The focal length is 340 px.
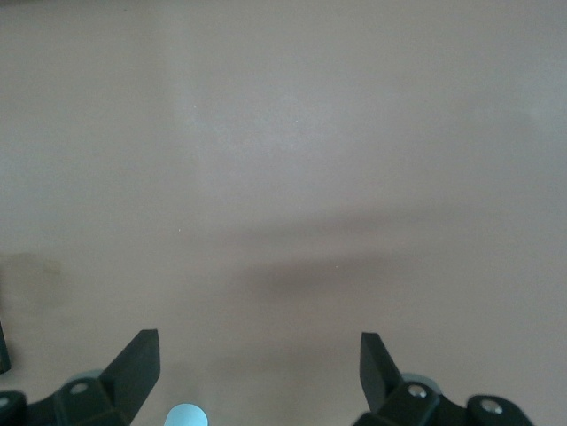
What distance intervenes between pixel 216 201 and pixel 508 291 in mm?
515

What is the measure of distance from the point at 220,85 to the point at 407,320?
0.500 metres

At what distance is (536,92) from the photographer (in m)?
0.532

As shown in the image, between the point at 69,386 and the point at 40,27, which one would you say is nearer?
the point at 69,386

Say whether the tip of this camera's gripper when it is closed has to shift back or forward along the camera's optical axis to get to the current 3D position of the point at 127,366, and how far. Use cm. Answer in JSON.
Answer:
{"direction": "back", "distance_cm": 4.3}

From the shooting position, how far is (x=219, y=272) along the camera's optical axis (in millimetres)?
584

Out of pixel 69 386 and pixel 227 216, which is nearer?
pixel 69 386

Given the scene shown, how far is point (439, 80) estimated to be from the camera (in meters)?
0.534

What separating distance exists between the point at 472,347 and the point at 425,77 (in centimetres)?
46.0

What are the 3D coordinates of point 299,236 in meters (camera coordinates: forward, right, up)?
(0.572, 0.023, -0.037)

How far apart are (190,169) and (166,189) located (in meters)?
0.051

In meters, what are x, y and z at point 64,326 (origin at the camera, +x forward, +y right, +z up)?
(0.605, -0.395, -0.199)

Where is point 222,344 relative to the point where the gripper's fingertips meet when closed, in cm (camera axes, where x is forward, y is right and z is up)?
(43.8, -10.0, -17.0)

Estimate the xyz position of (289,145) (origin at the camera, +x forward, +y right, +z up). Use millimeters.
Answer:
(553, 6, 111)

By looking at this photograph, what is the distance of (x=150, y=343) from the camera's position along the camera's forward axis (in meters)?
0.142

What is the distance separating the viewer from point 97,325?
1.979ft

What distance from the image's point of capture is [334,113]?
545mm

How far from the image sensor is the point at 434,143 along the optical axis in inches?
21.51

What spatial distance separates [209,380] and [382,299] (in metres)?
0.339

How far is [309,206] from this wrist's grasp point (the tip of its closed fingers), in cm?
41.1

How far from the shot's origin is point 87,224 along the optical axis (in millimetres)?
579

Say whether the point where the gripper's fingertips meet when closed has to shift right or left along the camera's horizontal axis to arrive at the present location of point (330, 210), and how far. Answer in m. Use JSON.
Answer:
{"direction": "right", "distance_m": 0.084}

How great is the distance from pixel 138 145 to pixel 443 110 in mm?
494

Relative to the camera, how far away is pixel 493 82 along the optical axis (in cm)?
53.2
